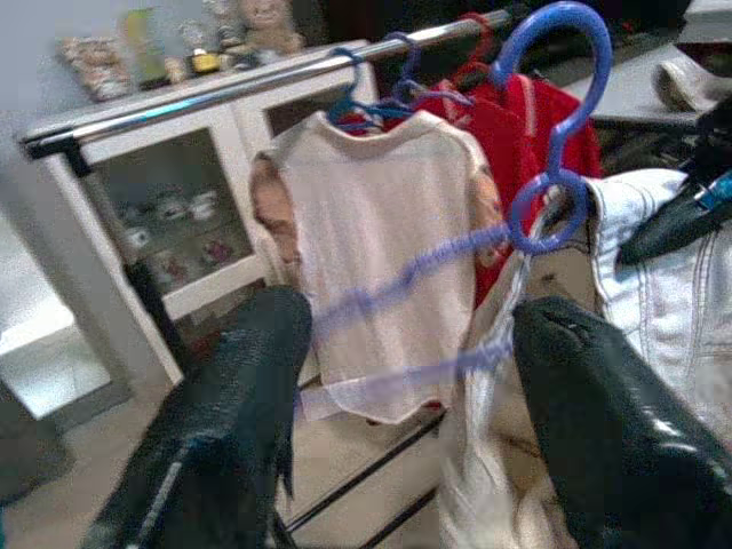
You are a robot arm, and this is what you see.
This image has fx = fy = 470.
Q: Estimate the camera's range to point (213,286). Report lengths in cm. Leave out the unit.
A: 102.9
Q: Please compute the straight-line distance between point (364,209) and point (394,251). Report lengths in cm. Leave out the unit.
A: 8.3
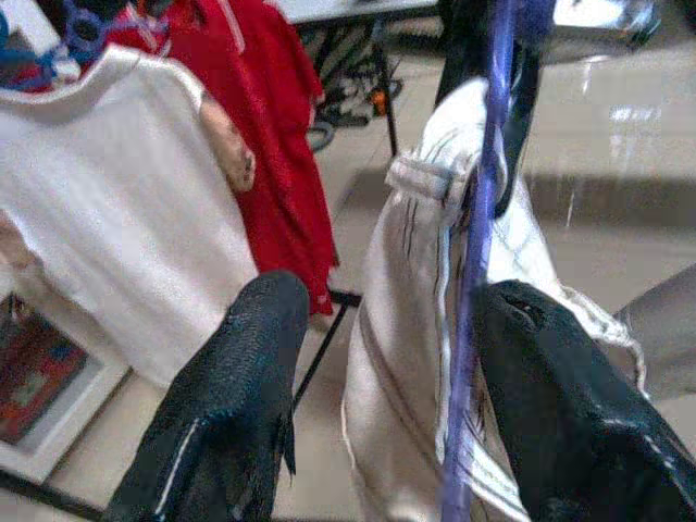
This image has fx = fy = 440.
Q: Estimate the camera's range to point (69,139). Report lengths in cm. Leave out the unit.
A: 53.2
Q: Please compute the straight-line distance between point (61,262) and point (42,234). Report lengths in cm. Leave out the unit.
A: 4.9
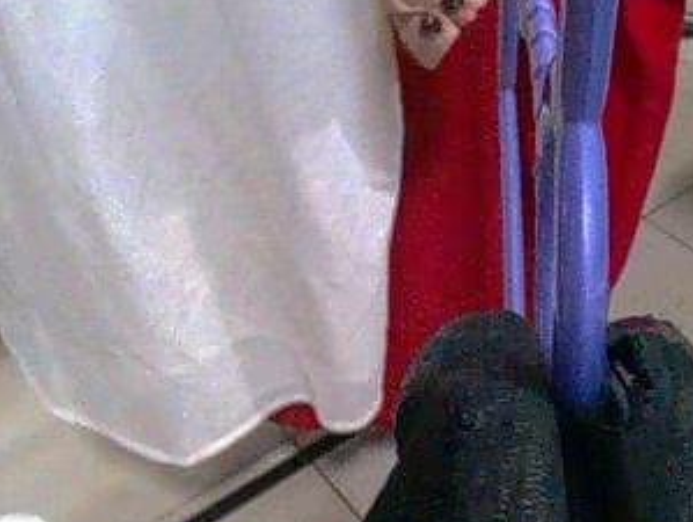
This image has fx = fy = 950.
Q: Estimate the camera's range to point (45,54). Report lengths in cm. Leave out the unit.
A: 48.9
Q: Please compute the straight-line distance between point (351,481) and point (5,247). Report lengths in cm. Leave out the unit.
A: 43.0
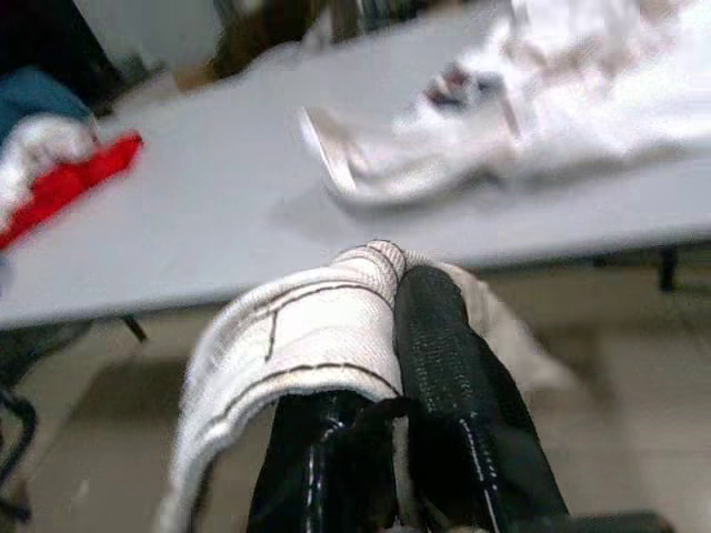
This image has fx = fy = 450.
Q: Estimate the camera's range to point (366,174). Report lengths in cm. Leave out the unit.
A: 31.9
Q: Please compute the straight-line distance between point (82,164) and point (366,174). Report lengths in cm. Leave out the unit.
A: 51.5
